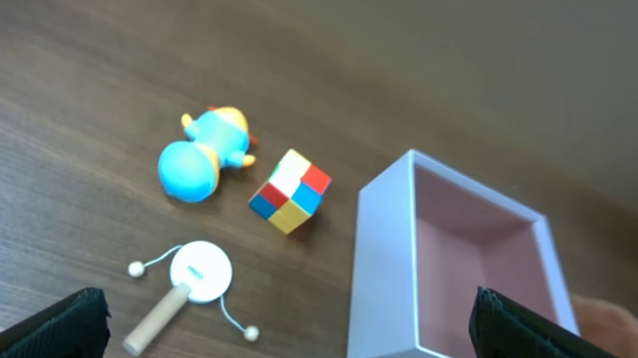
The actual distance between the white disc rattle located at (200, 267) and the colour cube located at (286, 200) is close to 3.6 in.
The colour cube located at (286, 200) is roughly 2.0 in across.
